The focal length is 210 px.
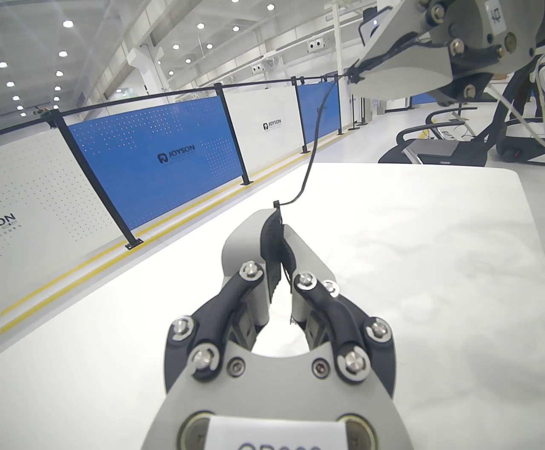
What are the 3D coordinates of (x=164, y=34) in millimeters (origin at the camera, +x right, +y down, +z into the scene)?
(-3225, -5370, 5317)

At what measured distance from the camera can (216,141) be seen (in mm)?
2237

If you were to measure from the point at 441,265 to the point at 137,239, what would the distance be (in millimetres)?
2189

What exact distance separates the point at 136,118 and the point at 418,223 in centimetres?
212.5

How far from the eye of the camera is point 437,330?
191 millimetres

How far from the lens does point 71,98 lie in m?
5.802

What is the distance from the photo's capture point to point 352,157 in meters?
2.678

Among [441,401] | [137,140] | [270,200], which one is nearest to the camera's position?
[441,401]

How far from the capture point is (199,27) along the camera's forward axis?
17.704 feet

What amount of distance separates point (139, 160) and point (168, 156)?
0.256 meters

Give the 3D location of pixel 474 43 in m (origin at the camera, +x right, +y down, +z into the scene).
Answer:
(0.130, -0.120, 0.114)

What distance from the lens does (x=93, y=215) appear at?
1.524 m

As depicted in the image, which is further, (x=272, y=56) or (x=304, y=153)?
(x=272, y=56)

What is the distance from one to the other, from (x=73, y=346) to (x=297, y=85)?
11.702 feet

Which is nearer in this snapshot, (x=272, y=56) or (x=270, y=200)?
(x=270, y=200)

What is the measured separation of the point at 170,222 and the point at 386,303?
2.205m

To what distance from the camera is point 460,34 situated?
0.114 m

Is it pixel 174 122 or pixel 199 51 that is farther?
pixel 199 51

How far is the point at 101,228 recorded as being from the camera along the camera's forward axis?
158.4cm

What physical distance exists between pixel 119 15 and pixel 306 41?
4984 mm

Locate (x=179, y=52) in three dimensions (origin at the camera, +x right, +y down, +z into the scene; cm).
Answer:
(-294.1, -509.4, 569.6)

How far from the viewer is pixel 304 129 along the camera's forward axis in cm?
328.4

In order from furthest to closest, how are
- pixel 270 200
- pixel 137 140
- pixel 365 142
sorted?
pixel 365 142 > pixel 137 140 > pixel 270 200
